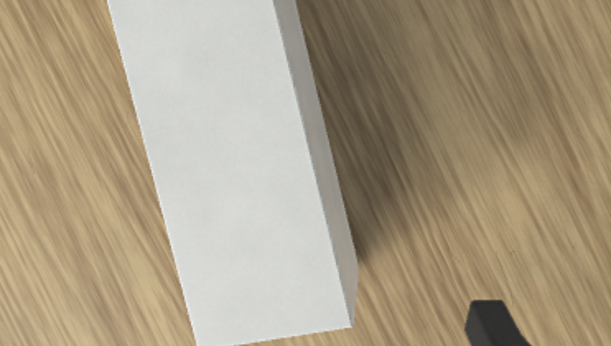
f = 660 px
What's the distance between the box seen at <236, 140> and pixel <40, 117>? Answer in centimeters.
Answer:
About 14.7 cm
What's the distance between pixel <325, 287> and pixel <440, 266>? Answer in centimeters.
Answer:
About 9.2 cm
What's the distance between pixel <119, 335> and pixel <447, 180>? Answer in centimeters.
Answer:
About 19.7 cm
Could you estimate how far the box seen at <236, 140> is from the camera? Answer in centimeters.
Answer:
About 26.2 cm
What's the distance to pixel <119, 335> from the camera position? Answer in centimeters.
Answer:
About 36.7 cm
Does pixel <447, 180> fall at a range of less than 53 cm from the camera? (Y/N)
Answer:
Y
